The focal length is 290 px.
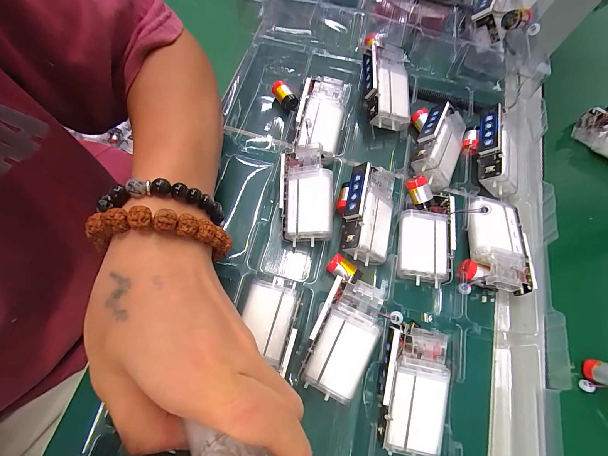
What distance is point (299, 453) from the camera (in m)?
0.14

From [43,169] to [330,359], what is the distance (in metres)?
0.26

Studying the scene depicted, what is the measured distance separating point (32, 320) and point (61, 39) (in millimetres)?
227

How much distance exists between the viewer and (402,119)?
27.9 cm

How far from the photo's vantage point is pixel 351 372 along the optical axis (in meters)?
0.20

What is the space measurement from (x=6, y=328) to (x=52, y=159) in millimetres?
146

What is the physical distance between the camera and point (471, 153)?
0.919ft

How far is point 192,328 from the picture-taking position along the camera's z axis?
13.1cm

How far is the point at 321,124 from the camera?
0.986 ft

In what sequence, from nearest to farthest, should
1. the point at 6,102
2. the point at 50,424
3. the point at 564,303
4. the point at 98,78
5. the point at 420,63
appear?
the point at 6,102, the point at 98,78, the point at 420,63, the point at 50,424, the point at 564,303

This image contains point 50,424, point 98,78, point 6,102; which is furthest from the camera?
point 50,424

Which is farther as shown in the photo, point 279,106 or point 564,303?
point 564,303

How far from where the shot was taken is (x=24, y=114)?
0.627ft

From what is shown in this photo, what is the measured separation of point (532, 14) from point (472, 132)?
124 millimetres

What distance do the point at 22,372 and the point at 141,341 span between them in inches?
9.96

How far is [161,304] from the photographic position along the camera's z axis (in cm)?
13.3

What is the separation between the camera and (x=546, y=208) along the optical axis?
261mm

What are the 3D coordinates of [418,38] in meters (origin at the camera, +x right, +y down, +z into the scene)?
(0.106, -0.176, 0.272)

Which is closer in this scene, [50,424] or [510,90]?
[510,90]

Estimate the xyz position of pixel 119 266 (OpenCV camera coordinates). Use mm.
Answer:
(-89, 18, 143)

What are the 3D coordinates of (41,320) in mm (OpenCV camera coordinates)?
(-235, 82, 263)

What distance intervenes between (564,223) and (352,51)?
2.081ft

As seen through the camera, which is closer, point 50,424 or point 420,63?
point 420,63
